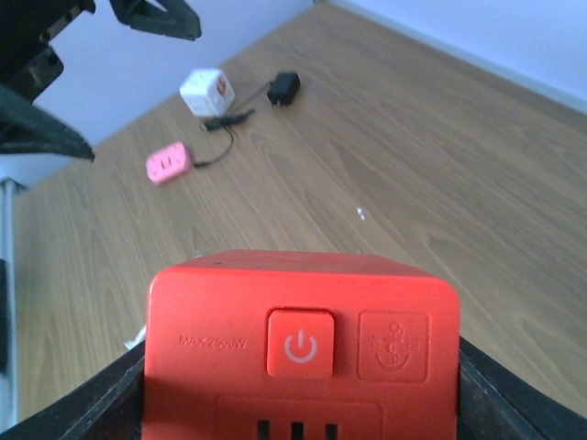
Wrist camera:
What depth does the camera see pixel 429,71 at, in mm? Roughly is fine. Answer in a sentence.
From where the picture was taken, pixel 429,71 is about 503 millimetres away.
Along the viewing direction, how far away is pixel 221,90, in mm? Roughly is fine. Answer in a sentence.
The z-distance from the camera to pixel 221,90 is 572 millimetres.
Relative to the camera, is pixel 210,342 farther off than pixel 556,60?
nope
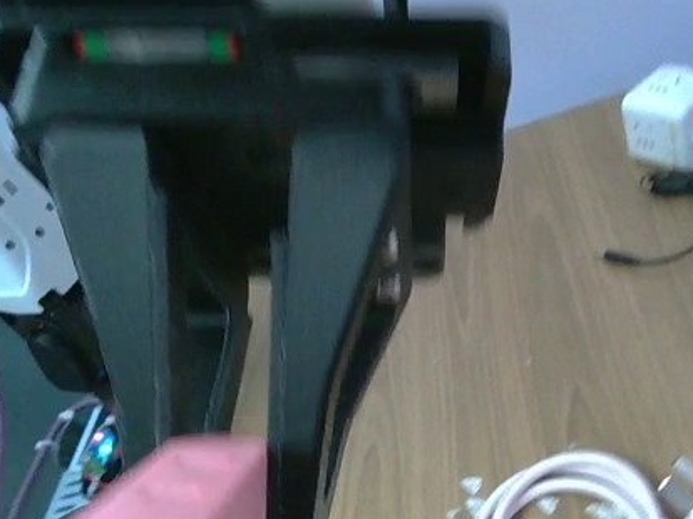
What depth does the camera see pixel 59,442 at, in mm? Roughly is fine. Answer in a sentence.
From where the picture was taken, pixel 59,442 is about 556 millimetres away.
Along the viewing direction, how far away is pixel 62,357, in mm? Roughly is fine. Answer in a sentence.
The z-distance from the camera to pixel 62,357 is 442 millimetres.
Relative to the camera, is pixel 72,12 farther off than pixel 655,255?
nope
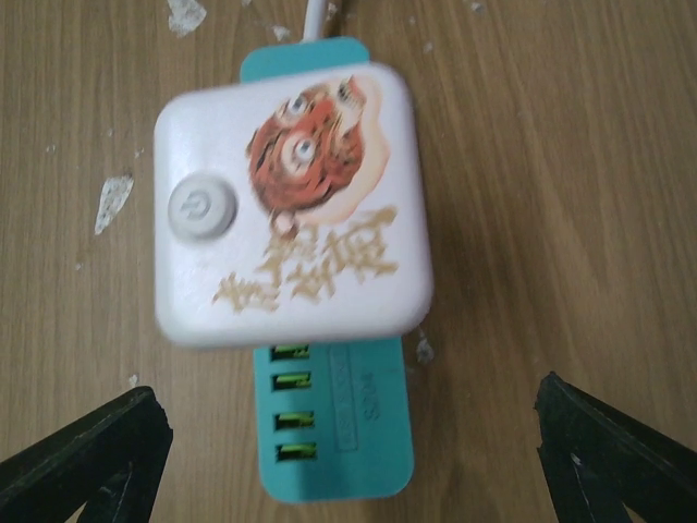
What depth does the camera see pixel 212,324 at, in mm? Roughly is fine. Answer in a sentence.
From where the picture was taken, pixel 212,324 is about 83 millimetres away.
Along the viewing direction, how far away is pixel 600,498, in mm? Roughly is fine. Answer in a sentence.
The z-distance from the camera to pixel 600,498 is 78 millimetres.
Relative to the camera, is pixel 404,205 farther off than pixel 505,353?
nope
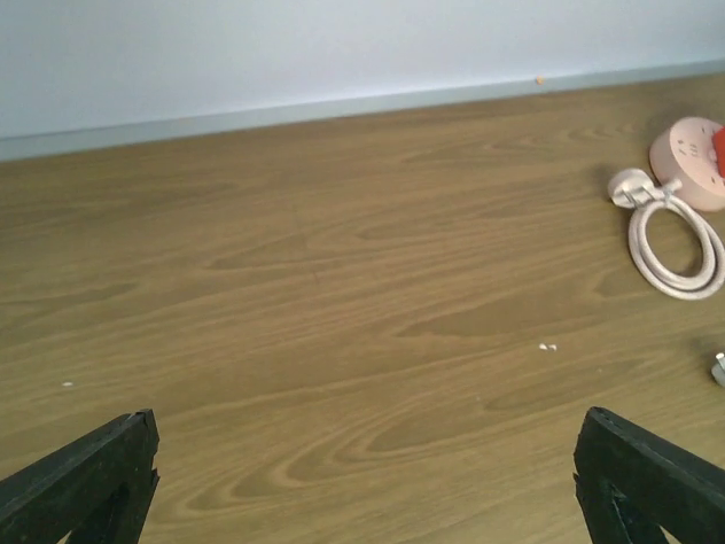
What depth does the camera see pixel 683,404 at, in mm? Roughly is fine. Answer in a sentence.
From where the picture was taken, pixel 683,404 is about 377 millimetres away.
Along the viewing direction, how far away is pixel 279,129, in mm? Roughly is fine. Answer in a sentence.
The z-distance from the camera to pixel 279,129 is 416 millimetres.
